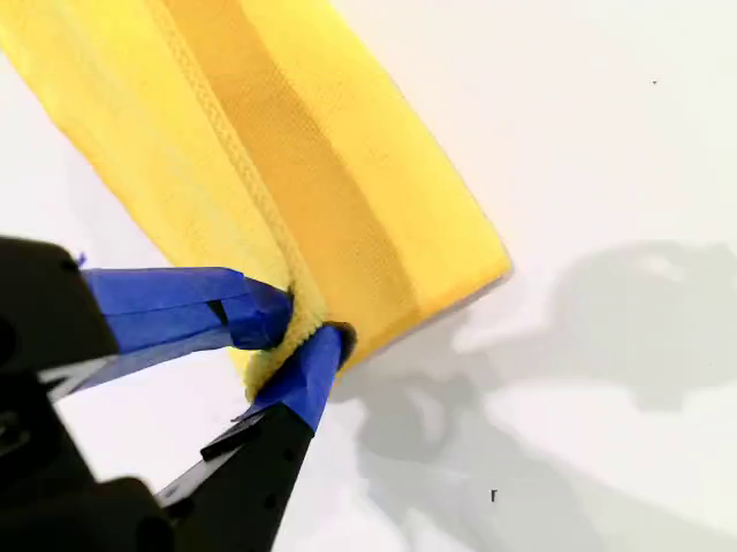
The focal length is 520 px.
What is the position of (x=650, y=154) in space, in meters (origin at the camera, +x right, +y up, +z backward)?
(0.081, 0.035, -0.154)

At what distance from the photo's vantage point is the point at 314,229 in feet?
0.56

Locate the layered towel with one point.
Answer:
(287, 148)

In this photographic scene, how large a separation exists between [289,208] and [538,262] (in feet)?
0.27

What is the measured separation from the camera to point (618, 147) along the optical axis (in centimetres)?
15.6

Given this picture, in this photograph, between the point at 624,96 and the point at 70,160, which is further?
the point at 70,160

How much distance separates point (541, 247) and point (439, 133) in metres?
0.05

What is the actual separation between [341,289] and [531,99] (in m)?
0.09

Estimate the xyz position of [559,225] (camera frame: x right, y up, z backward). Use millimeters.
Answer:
(59, 16, -164)

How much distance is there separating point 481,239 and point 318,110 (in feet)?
0.23

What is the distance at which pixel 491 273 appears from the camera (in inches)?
6.68

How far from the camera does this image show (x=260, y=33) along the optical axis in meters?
0.18

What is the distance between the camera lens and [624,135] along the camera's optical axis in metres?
0.15

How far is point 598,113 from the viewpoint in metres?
0.16

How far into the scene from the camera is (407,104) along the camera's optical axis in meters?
0.17

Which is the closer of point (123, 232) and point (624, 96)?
point (624, 96)

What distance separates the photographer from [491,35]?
0.16 meters
